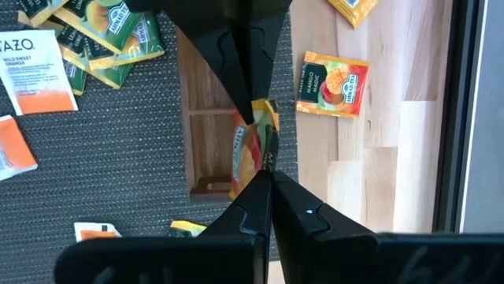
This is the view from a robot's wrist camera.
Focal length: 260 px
- Width of the yellow tea sachet at pixel [335, 76] please. Measure in centimeters. Number only.
= 7.2
